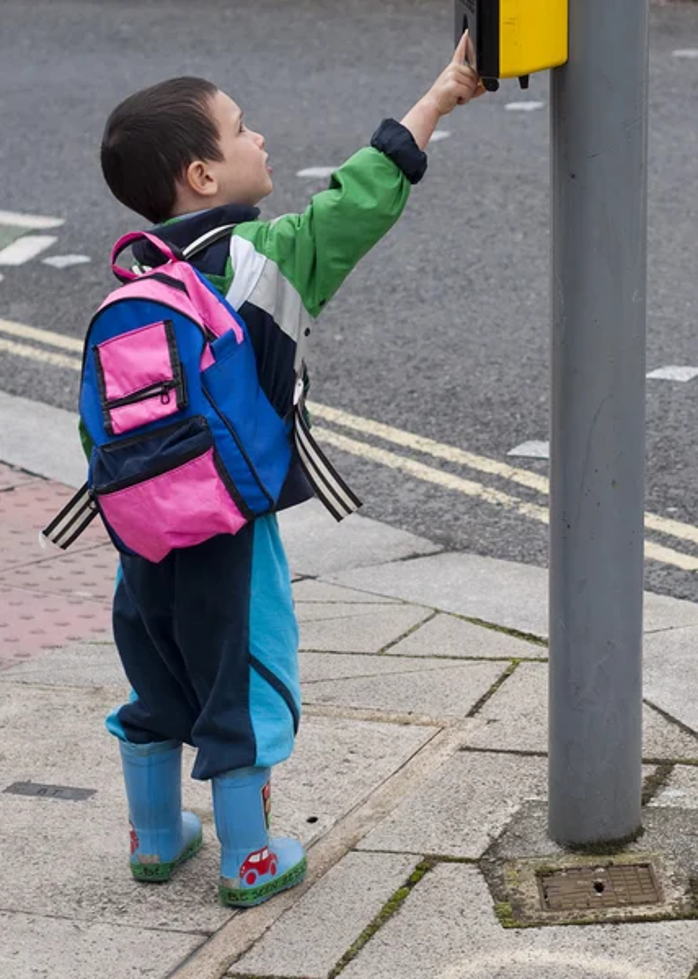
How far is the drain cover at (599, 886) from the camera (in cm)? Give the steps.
Opposite edges: (538, 892), (658, 881)
True span ≈ 21.8 cm
Span in pixels = sqrt((658 - 538)^2 + (892 - 881)^2) = 121 px
Focal length ≈ 3700 px
Distance from the camera = focal length * true span / span in pixels = 3700 * 21.8 / 121 = 666.6 cm
